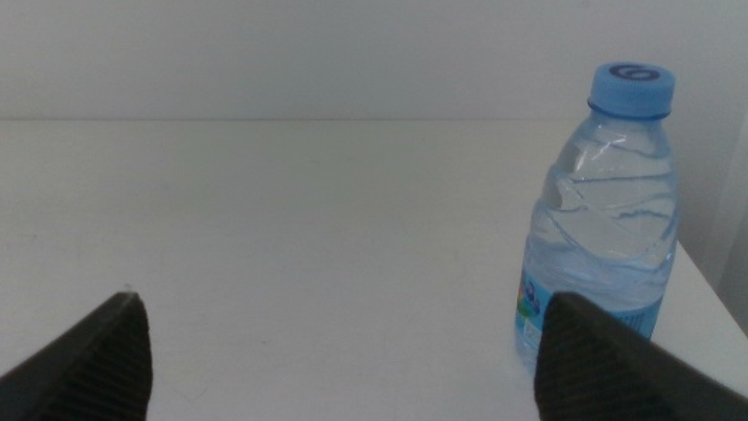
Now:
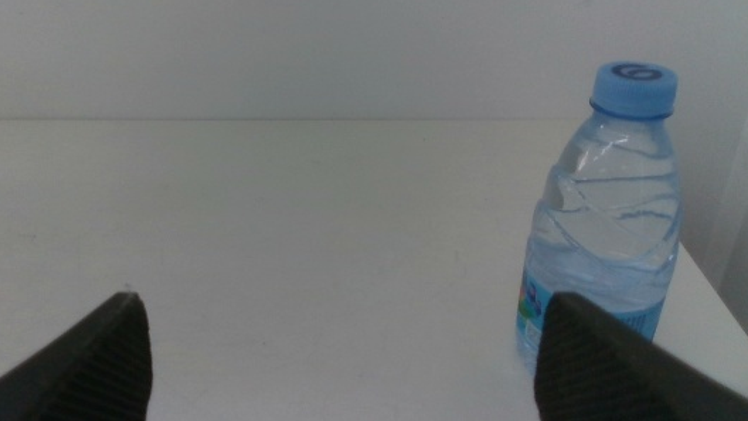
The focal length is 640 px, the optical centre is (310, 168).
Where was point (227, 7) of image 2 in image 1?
[227, 8]
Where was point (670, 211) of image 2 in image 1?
[668, 211]
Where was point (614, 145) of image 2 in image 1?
[611, 145]
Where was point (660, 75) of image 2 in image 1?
[658, 76]
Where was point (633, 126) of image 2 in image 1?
[631, 126]
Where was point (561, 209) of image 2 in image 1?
[560, 208]
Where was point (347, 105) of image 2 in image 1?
[347, 105]
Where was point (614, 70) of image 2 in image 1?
[611, 70]
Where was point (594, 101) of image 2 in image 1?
[592, 101]
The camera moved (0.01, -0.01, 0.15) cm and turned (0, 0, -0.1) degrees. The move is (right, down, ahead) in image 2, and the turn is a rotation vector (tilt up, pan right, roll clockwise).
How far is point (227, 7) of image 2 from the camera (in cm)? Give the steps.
Match in image 1: (227, 8)
Lens distortion: small
With the camera's turn undone = (227, 8) rotated by (0, 0, 0.1) degrees = (227, 8)
Parallax in y = 8 − 7 = 1 px, too small to triangulate
Depth by eye ≈ 59.9 cm
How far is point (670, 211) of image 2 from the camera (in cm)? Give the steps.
Match in image 1: (668, 211)
Lens distortion: small
With the camera's turn undone = (668, 211) rotated by (0, 0, 0.1) degrees = (668, 212)
Parallax in x = 668 − 670 = -2 px, too small to triangulate
Depth by eye ≈ 26.4 cm
